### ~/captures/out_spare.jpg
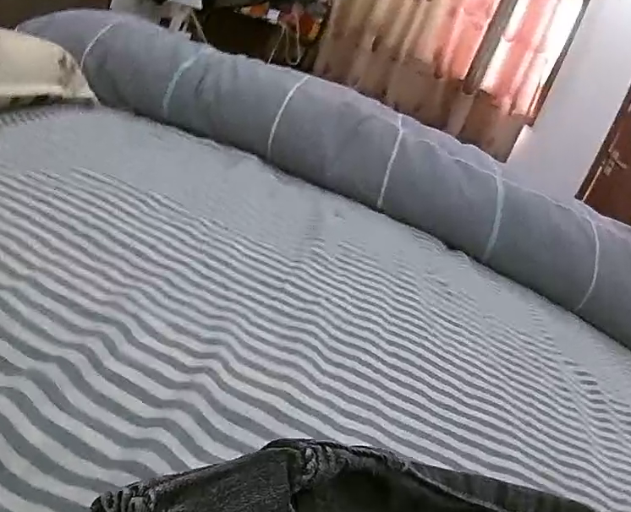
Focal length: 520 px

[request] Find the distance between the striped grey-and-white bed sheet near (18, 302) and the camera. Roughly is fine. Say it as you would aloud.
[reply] Eleven inches
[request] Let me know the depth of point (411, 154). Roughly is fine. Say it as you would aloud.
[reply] Thirty-two inches
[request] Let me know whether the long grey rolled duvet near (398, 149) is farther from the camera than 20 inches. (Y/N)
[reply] Y
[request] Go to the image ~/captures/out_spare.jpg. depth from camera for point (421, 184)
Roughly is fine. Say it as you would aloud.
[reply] Thirty-two inches
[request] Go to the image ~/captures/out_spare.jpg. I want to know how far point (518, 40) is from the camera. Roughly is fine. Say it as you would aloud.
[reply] One hundred thirteen inches
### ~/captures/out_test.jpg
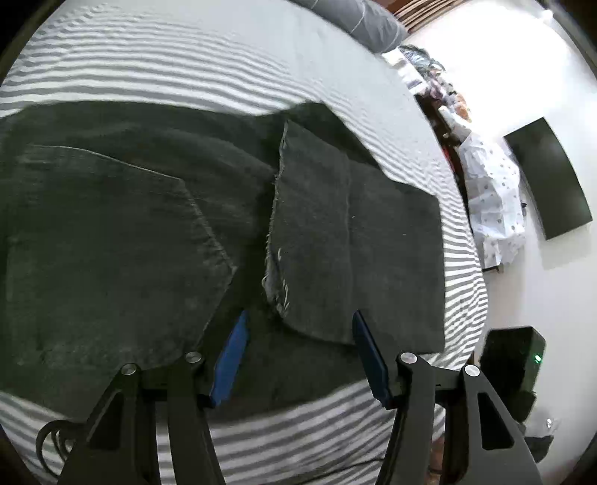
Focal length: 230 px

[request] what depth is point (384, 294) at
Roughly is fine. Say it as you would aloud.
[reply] Eight inches
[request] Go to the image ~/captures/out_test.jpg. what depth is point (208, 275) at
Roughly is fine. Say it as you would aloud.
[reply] Five inches
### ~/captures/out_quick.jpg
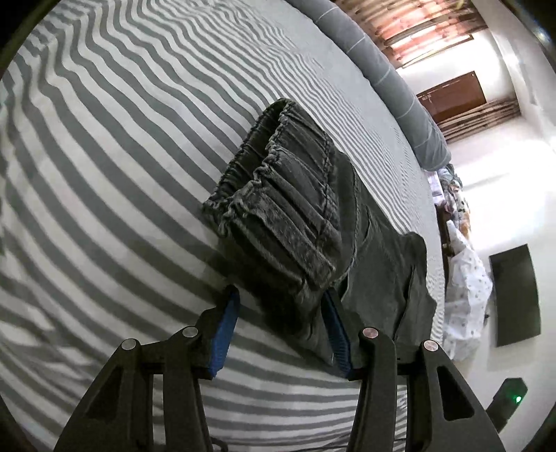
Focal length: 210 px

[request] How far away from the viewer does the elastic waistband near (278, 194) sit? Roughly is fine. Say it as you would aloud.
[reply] Four inches
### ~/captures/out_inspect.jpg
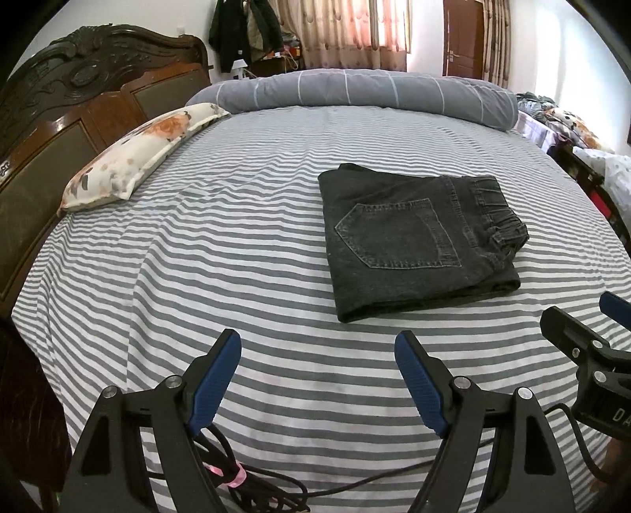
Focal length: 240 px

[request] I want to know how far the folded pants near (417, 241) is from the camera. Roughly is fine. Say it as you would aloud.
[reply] Ten inches
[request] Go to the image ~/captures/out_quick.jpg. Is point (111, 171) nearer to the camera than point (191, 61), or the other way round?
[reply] Point (111, 171)
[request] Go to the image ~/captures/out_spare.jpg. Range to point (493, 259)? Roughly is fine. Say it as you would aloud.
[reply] Thirty-two inches
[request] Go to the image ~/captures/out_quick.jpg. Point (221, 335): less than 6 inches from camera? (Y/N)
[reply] Y
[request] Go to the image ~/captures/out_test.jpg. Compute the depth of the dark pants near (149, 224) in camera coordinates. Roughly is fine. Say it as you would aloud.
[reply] Four inches
